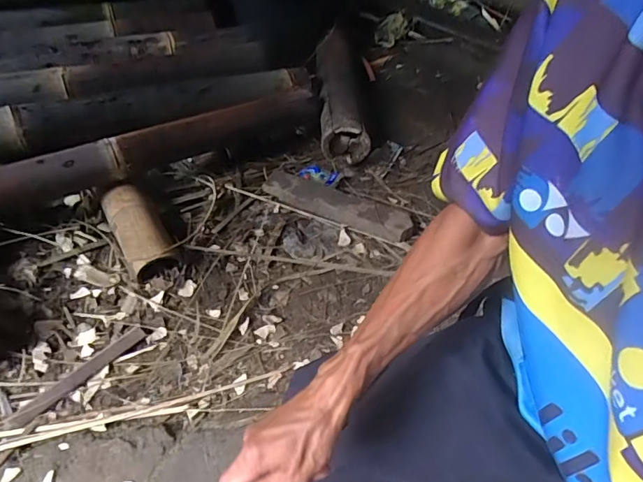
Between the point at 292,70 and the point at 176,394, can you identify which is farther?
the point at 292,70

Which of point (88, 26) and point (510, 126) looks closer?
point (510, 126)

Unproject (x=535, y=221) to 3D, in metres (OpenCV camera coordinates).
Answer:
(0.130, -0.012, 0.290)

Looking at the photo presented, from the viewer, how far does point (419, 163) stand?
1.03 metres

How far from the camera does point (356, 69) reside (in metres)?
1.19

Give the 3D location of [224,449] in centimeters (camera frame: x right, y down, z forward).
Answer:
(-12.1, 25.9, 59.2)

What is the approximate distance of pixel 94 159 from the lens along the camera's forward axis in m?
0.77

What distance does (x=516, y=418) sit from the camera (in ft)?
1.41

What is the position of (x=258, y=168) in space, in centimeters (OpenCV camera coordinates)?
(-13.0, -15.0, 98.0)

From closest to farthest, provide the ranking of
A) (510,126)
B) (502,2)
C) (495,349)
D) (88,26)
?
(510,126) → (495,349) → (88,26) → (502,2)

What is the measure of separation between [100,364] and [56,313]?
0.387 feet

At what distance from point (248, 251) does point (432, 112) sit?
0.60 metres

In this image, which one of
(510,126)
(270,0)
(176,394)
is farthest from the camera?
(270,0)

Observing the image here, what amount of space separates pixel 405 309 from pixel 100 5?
98.7 cm

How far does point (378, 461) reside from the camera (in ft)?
1.59

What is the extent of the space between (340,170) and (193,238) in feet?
1.09

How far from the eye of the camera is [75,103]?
32.52 inches

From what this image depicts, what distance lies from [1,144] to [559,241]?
84.8 cm

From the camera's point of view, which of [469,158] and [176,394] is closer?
[469,158]

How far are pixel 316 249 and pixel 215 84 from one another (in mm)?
390

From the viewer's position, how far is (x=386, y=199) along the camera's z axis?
3.117 ft

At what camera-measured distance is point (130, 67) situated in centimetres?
91.5

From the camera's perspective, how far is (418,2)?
4.850 ft
